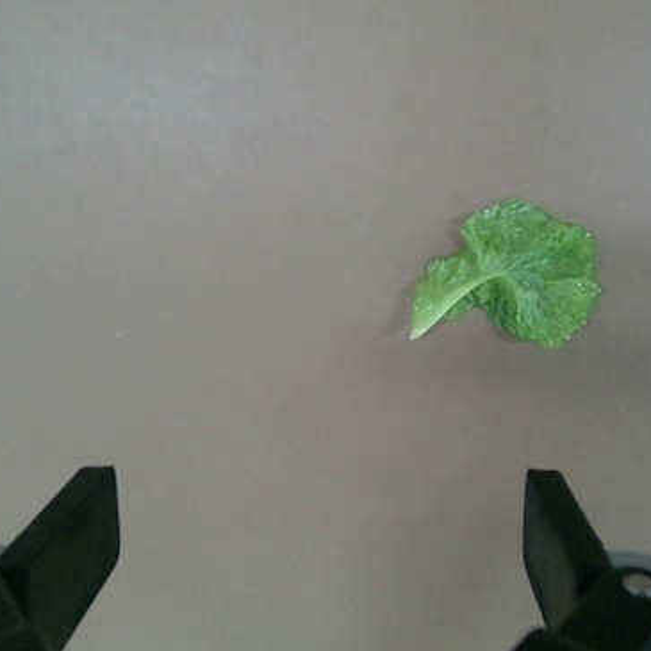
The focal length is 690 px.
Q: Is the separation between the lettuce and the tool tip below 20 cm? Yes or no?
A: no
